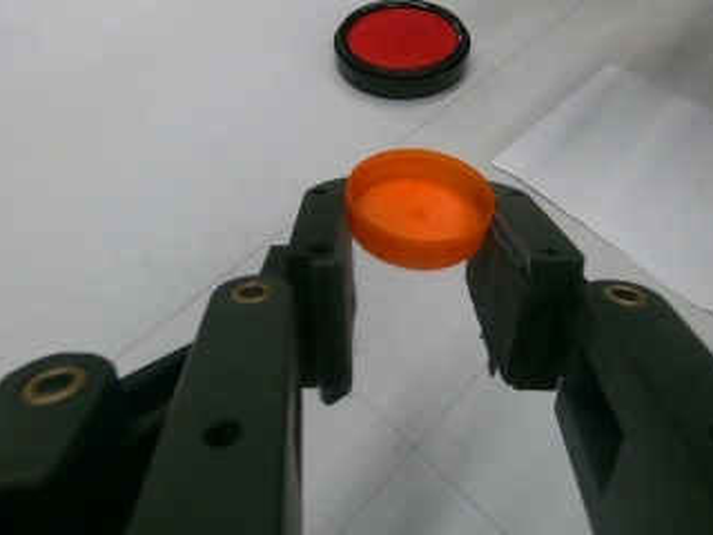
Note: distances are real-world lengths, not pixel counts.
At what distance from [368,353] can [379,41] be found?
0.164 m

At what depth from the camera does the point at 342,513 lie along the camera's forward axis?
137mm

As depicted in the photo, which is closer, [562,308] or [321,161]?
[562,308]

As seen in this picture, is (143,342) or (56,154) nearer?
(143,342)

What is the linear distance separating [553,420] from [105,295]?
161 millimetres

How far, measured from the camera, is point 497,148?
21.5cm

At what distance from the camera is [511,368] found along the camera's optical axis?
8.7 centimetres

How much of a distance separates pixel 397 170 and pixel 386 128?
128mm

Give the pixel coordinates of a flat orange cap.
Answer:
(420, 208)

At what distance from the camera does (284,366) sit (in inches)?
2.44

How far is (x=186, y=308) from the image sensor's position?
0.176m

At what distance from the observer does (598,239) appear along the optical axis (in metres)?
0.185

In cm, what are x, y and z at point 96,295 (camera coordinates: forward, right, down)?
(18.1, -9.5, 1.0)

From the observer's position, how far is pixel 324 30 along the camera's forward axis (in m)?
0.270

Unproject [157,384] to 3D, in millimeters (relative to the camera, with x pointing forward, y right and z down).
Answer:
(74, -30, 18)

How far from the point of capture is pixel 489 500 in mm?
137

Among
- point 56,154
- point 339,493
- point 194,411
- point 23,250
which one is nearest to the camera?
point 194,411
